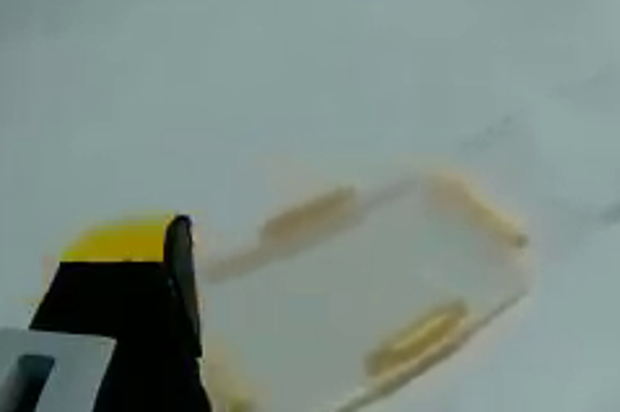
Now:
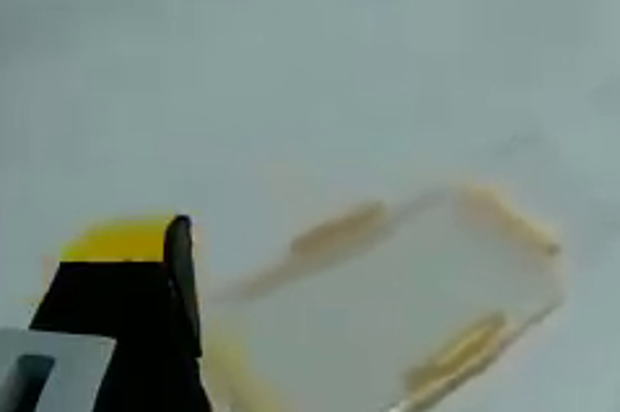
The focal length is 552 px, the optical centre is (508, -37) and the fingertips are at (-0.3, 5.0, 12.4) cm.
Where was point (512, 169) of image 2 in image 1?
[488, 161]
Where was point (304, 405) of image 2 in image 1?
[267, 384]
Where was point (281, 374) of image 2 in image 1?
[246, 354]
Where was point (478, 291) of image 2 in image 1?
[443, 279]
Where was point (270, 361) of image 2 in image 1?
[236, 342]
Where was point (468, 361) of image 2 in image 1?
[429, 348]
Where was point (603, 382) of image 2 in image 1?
[567, 374]
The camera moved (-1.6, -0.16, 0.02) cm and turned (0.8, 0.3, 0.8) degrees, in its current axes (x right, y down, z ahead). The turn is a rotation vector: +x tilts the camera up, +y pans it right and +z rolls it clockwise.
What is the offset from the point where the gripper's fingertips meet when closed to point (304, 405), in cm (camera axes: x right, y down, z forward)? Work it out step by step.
Same point in image 1: (267, 384)
Lens distortion: too large to triangulate
Depth by eye ≈ 18.1 cm
Right of the camera ≈ -9.5 cm
Down from the camera ≈ 20.5 cm
From the fingertips = (right, down, depth) - fingertips = (-9.5, 20.5, 18.1) - (-0.3, 5.0, 12.4) = (-9.2, 15.5, 5.7) cm
If I closed now, would that point be between the fingertips? no
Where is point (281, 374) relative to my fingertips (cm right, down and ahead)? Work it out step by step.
Same point in image 1: (246, 354)
Lens distortion: too large to triangulate
Depth by eye ≈ 19.3 cm
Right of the camera ≈ -10.9 cm
Down from the camera ≈ 19.7 cm
From the fingertips = (right, down, depth) - fingertips = (-10.9, 19.7, 19.3) - (-0.3, 5.0, 12.4) = (-10.6, 14.7, 6.9) cm
If I closed now, would that point be between the fingertips? no
